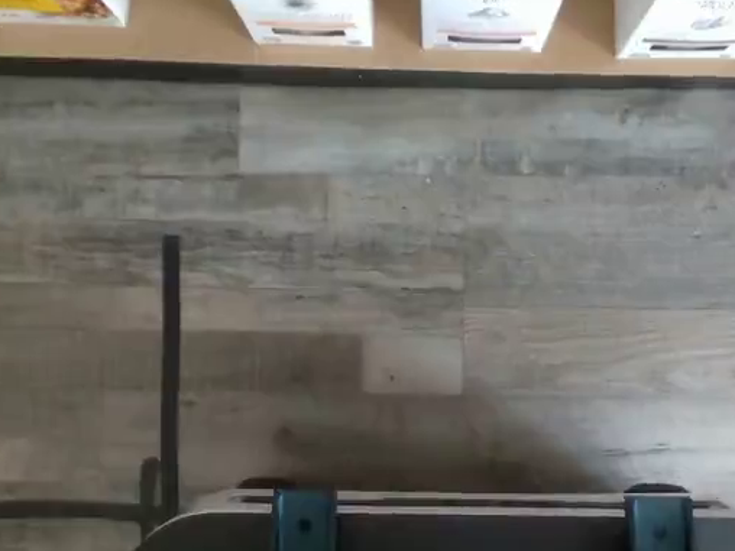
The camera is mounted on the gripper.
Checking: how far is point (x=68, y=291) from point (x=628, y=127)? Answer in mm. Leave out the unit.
630
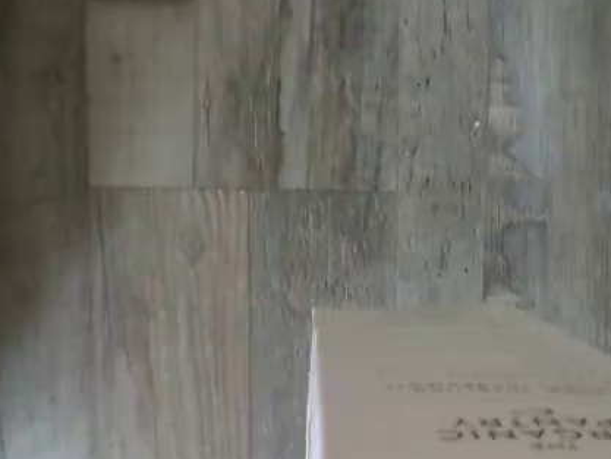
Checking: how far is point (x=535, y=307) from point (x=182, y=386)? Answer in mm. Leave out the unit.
221
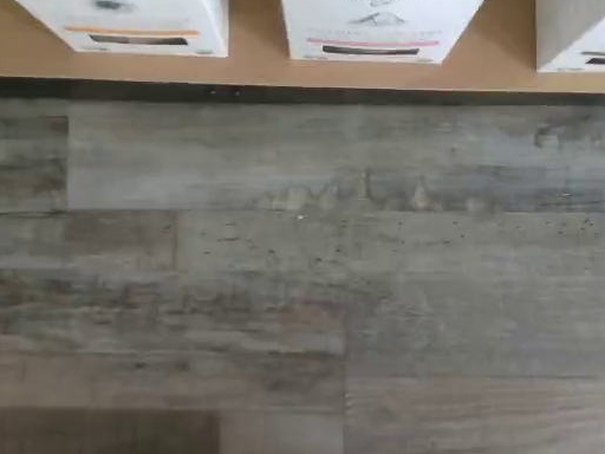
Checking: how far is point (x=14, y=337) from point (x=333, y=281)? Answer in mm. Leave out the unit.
282
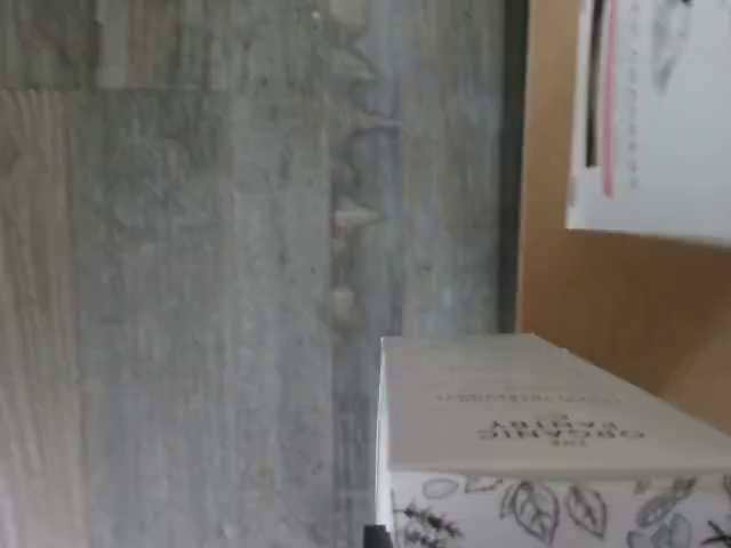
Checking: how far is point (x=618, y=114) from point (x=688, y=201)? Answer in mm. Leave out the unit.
63
